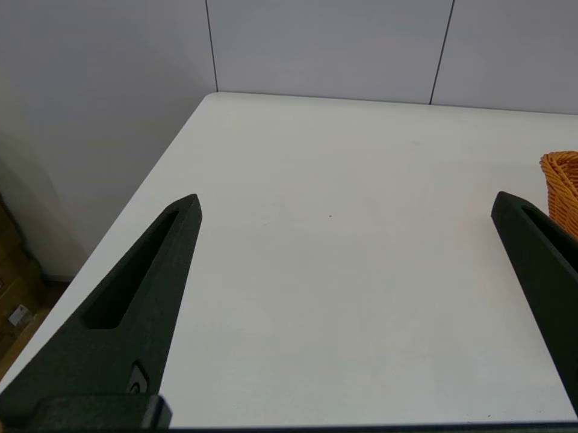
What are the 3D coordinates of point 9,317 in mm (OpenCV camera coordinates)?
(-772, 283, 1140)

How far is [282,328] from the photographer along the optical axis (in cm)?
33.1

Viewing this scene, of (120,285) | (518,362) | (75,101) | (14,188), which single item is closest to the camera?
(120,285)

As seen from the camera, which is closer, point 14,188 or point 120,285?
point 120,285

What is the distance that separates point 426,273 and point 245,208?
0.211 m

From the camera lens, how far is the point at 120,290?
3.42 inches

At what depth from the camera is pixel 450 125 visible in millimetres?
619

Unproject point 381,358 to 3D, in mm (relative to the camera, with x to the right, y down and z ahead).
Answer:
(75, 116, 308)

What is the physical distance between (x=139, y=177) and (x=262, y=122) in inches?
14.89

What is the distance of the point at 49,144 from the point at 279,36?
0.536 metres

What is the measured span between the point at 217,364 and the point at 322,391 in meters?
0.084

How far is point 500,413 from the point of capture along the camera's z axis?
27.0cm

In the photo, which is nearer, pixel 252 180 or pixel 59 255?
pixel 252 180

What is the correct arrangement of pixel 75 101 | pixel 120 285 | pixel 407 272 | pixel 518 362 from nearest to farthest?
pixel 120 285 < pixel 518 362 < pixel 407 272 < pixel 75 101

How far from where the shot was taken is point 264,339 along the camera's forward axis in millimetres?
324

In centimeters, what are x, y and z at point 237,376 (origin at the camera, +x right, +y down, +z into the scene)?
(-3.9, 12.2, 29.8)

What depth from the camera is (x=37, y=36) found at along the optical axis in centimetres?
68.9

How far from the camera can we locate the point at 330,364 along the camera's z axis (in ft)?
0.998

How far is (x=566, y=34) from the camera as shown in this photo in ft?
1.889

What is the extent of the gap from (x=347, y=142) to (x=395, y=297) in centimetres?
28.7

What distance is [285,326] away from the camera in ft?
1.091

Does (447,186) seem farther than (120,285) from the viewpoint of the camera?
Yes

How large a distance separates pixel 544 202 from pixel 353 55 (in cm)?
37.5
